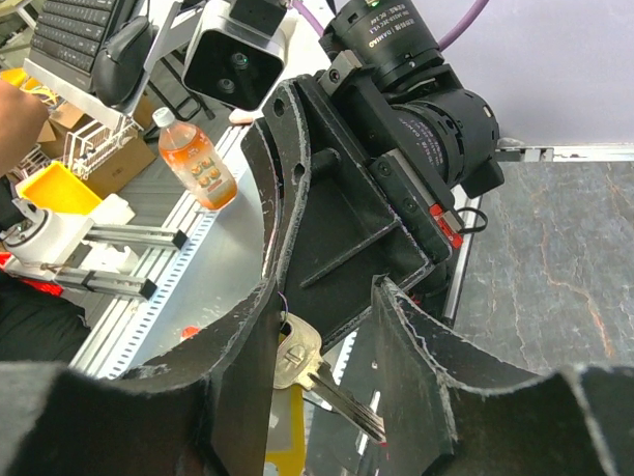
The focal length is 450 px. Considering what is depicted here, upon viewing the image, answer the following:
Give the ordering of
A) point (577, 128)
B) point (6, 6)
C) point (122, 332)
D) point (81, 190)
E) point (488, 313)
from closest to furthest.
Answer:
point (488, 313)
point (577, 128)
point (122, 332)
point (81, 190)
point (6, 6)

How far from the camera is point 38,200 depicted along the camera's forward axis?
226.2 centimetres

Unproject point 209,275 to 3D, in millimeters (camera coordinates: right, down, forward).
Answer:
(-179, 62, 756)

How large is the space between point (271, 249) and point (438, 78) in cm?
16.3

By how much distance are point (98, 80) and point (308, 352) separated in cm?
45.6

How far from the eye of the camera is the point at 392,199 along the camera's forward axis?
0.608 ft

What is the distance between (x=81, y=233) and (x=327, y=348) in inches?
35.46

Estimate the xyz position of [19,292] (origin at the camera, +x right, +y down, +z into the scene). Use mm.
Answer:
(-611, 113, 932)

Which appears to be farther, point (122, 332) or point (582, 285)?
point (122, 332)

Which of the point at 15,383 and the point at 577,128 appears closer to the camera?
the point at 15,383

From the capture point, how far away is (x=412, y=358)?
81 mm

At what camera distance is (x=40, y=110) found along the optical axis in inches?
33.53

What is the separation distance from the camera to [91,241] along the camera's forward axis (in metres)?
0.936

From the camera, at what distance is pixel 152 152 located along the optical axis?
8.704 feet

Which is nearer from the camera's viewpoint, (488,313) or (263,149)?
(263,149)

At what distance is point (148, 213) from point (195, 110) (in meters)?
0.781

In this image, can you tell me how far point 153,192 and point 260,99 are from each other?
93.17 inches

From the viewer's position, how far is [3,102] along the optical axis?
2.621ft

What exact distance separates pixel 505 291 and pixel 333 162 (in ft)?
1.428

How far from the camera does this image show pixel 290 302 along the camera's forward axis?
0.529 feet

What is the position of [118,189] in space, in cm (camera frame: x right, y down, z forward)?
(-111.8, -27.5, 255.3)

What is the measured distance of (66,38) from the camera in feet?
1.973

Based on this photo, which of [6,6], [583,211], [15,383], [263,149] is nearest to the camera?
[15,383]
